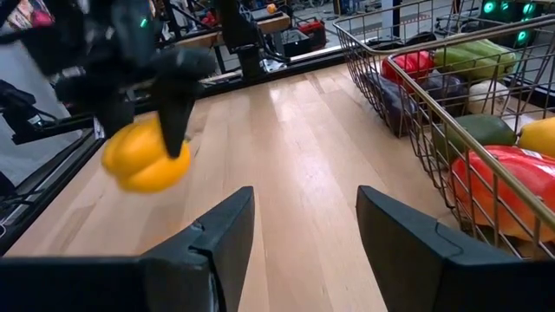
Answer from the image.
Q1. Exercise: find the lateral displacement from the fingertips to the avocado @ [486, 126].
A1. It comes to 0.20 m right.

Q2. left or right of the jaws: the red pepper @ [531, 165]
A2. Confirmed: right.

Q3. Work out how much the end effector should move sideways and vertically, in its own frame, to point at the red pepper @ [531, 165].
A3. It's 0.17 m right and 0.02 m down in the gripper's frame.

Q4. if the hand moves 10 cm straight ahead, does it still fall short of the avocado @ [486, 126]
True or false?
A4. true

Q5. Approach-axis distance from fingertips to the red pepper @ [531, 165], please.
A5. Approximately 0.09 m.

